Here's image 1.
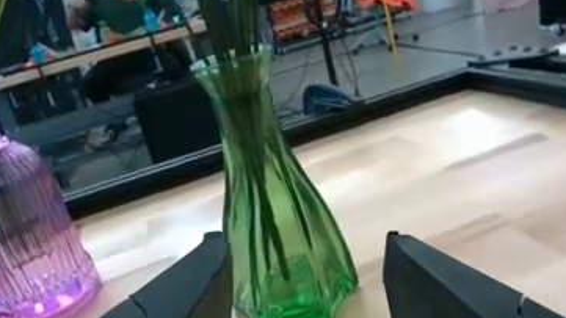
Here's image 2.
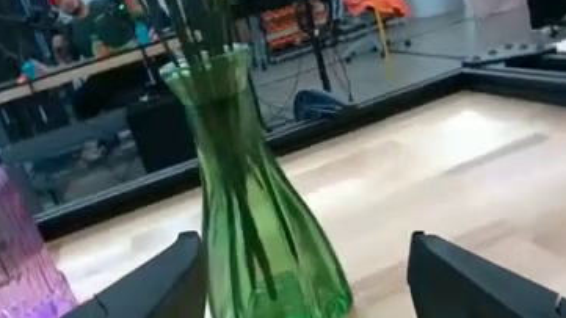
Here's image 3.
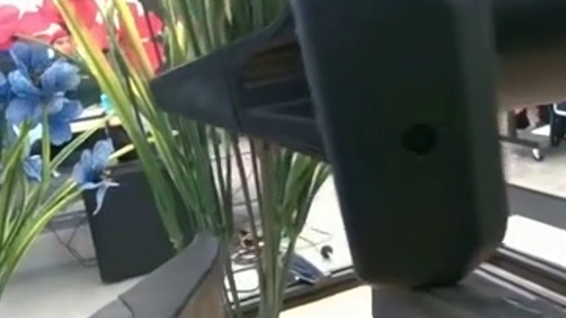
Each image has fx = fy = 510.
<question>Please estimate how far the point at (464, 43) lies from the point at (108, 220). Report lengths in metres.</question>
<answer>2.6 m.</answer>
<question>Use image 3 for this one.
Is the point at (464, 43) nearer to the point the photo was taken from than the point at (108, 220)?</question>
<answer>Yep.</answer>
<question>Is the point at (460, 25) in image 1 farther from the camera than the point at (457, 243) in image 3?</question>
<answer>Yep.</answer>
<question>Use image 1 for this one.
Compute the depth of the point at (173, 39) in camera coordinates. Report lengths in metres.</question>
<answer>2.7 m.</answer>
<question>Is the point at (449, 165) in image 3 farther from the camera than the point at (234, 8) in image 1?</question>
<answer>Nope.</answer>
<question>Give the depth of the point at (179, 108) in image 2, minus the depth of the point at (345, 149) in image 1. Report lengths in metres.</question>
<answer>2.1 m.</answer>
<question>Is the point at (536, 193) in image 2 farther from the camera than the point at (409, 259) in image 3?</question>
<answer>Yep.</answer>
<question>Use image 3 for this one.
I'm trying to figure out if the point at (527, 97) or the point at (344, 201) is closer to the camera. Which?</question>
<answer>The point at (344, 201).</answer>
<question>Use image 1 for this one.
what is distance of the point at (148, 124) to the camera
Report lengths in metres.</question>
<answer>2.6 m.</answer>
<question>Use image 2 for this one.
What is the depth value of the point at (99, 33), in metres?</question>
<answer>3.0 m.</answer>
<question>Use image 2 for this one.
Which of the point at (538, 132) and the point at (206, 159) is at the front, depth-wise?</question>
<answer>The point at (206, 159).</answer>
